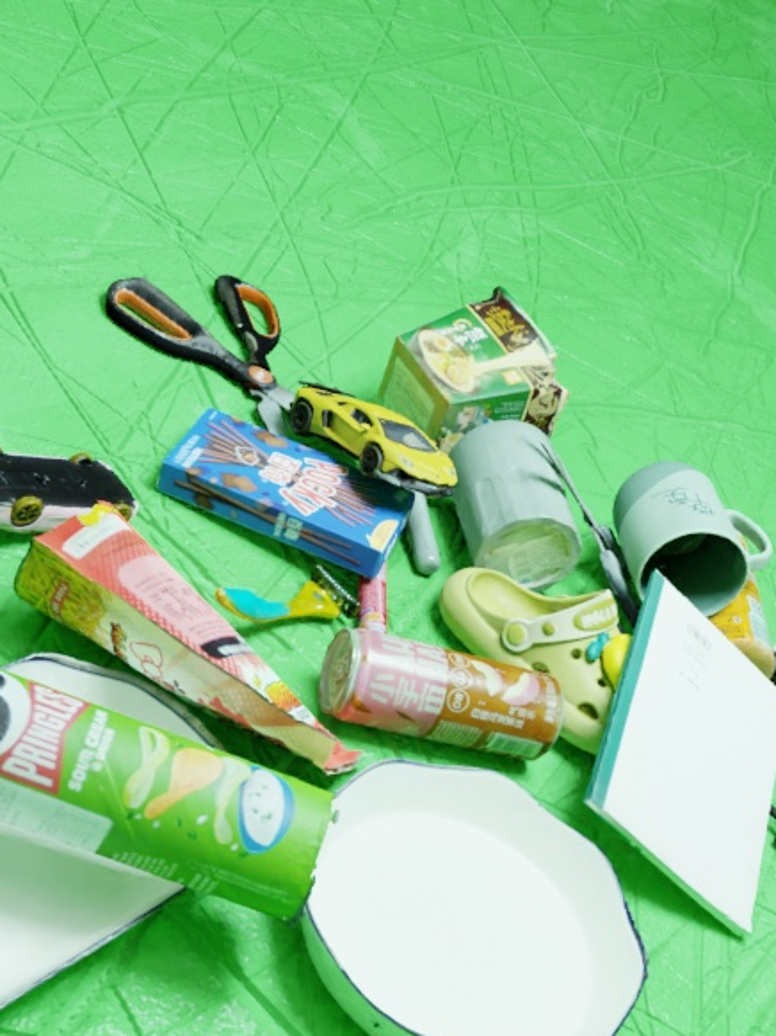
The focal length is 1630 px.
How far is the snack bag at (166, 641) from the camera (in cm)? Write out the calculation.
Endpoints: (29, 548), (358, 755)
True size ≈ 21.9 cm
Size in the image = sqrt((358 - 29)^2 + (755 - 548)^2) = 389 px
Depth = focal length * true size / size in the image = 1630 * 21.9 / 389 = 91.8 cm
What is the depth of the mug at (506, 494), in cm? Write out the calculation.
Endpoints: (521, 420), (522, 586)
True size ≈ 12.0 cm
Size in the image = sqrt((522 - 521)^2 + (586 - 420)^2) = 166 px
Depth = focal length * true size / size in the image = 1630 * 12.0 / 166 = 117.8 cm
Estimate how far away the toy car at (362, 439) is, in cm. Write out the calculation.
Endpoints: (292, 399), (457, 481)
True size ≈ 12.8 cm
Size in the image = sqrt((457 - 292)^2 + (481 - 399)^2) = 184 px
Depth = focal length * true size / size in the image = 1630 * 12.8 / 184 = 113.4 cm
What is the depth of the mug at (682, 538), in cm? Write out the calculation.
Endpoints: (619, 488), (735, 600)
True size ≈ 12.0 cm
Size in the image = sqrt((735 - 619)^2 + (600 - 488)^2) = 161 px
Depth = focal length * true size / size in the image = 1630 * 12.0 / 161 = 121.5 cm
